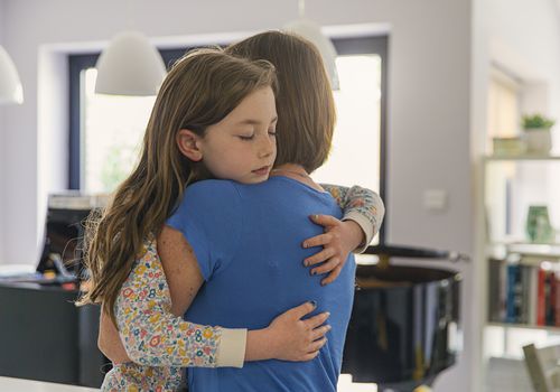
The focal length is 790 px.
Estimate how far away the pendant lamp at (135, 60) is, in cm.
330.7
